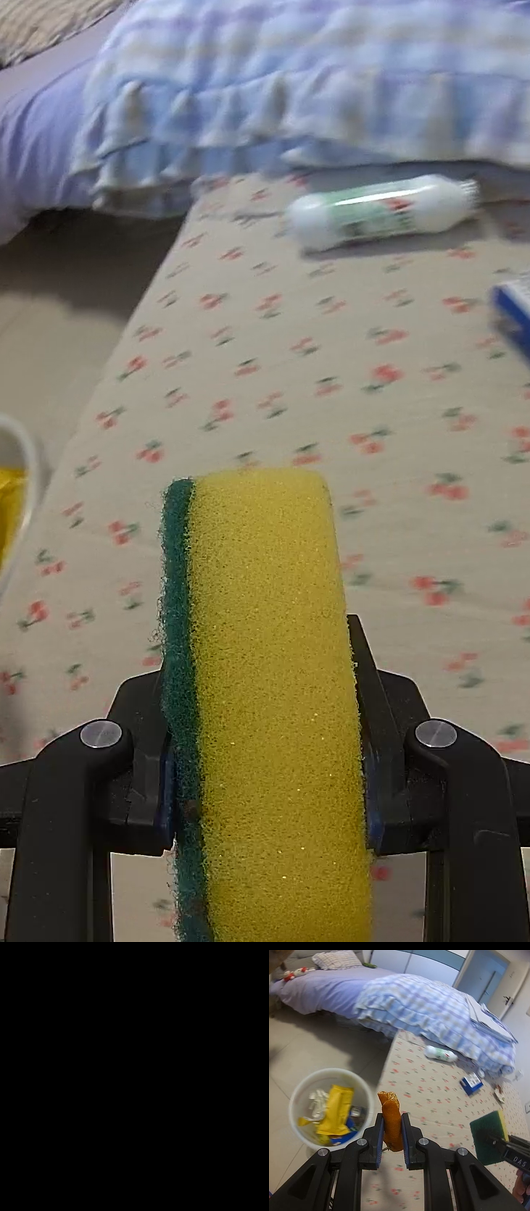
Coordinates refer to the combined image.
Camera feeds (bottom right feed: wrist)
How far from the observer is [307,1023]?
79.3cm

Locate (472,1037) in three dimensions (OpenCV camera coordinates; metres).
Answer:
(0.260, -0.154, 0.385)

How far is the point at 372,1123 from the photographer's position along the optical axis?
227mm

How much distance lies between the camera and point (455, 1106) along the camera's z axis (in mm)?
317

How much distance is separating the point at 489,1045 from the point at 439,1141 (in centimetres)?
38.9

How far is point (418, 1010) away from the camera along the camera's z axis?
40.8 centimetres

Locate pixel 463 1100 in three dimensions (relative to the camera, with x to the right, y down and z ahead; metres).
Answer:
(0.188, 0.058, 0.340)

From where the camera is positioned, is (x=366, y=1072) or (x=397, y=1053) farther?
(x=366, y=1072)

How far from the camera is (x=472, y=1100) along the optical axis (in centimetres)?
35.4

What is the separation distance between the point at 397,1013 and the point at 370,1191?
506 millimetres

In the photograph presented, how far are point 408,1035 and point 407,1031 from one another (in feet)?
0.10

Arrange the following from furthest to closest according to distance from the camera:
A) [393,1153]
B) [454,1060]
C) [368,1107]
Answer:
[454,1060] → [368,1107] → [393,1153]

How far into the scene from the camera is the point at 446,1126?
0.27m

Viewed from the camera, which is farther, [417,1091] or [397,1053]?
[397,1053]

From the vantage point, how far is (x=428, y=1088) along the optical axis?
32.3cm

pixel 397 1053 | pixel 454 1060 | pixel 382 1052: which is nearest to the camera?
pixel 397 1053

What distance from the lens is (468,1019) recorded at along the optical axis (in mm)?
383

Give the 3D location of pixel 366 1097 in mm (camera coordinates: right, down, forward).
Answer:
(-71, 38, 267)

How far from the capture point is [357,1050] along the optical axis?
2.505 feet

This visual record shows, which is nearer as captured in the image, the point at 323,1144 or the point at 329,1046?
the point at 323,1144

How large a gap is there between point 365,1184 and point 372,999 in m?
0.55

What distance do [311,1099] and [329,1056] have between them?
1.573 feet

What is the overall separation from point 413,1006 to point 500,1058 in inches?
15.07
